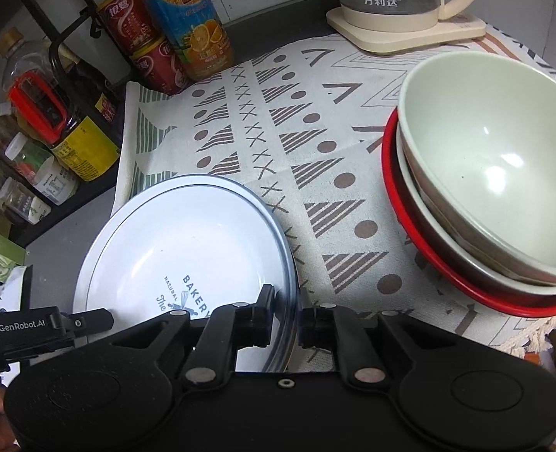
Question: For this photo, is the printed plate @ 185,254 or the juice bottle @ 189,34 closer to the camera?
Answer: printed plate

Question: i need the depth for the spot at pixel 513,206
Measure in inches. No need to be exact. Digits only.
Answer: 6

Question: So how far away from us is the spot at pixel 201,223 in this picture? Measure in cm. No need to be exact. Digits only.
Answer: 20

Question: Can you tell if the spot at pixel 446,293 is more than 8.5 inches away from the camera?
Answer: nope

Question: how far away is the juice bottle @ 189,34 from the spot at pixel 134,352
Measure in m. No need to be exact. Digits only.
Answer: 0.39

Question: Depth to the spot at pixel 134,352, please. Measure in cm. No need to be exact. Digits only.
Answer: 6

